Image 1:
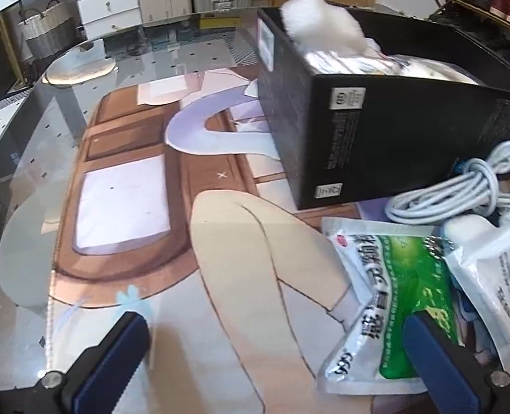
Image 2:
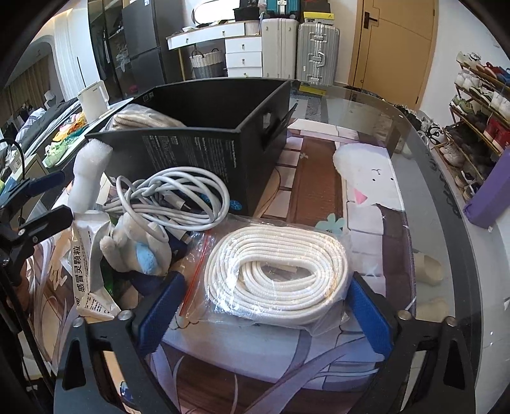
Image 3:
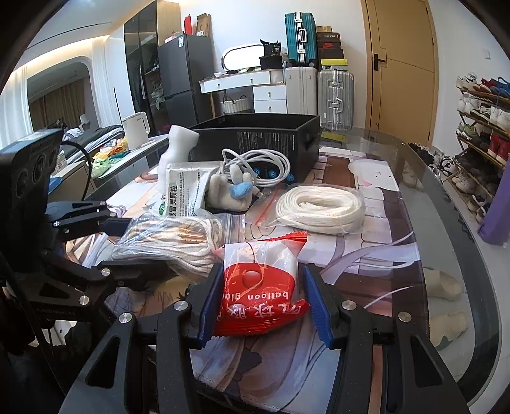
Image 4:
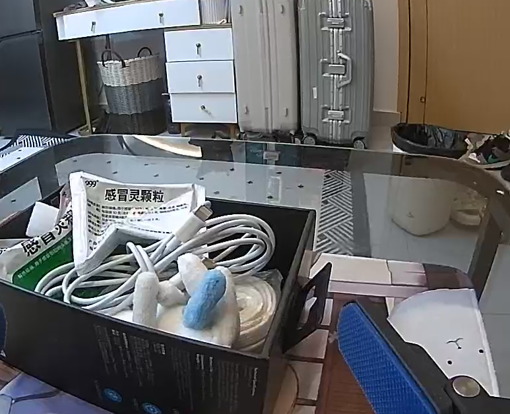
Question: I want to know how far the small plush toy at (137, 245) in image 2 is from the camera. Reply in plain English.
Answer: Estimated at 9.7 centimeters.

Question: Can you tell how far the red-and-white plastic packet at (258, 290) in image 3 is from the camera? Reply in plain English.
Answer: About 10.0 centimeters.

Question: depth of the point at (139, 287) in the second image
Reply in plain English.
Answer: About 11.2 centimeters.

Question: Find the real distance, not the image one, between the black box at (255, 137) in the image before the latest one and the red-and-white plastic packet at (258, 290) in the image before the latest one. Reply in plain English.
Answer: About 16.8 centimeters, straight-line.

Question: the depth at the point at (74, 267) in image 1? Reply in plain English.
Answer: 13.6 centimeters from the camera.

